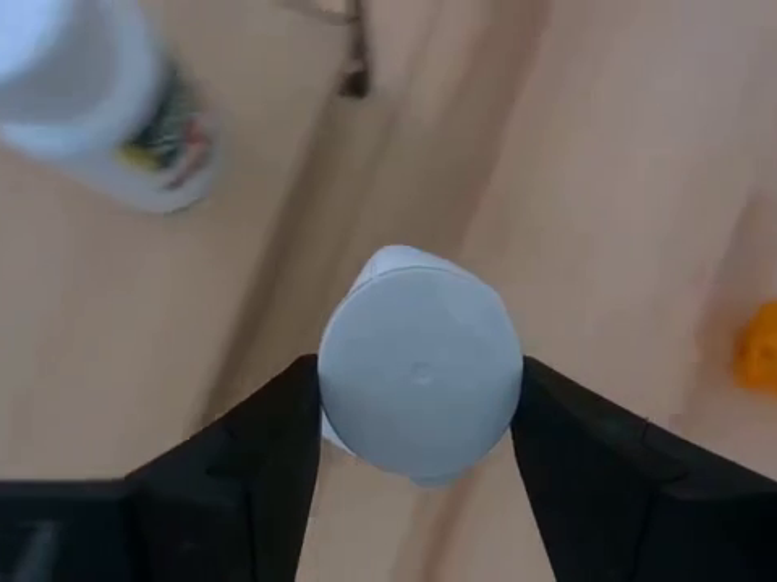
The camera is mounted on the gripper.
[request] Set the gripper width for the white cap seen at (420, 364): how wide is it?
[reply] 1.5 inches
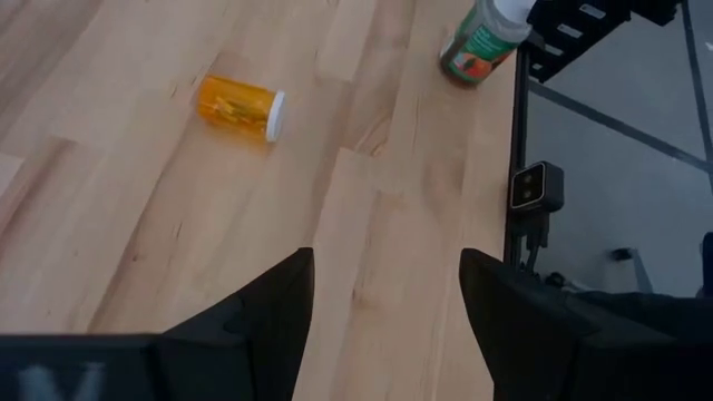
[request] Set the gripper width for the small orange bottle: how wide is it?
[reply] 1.5 inches
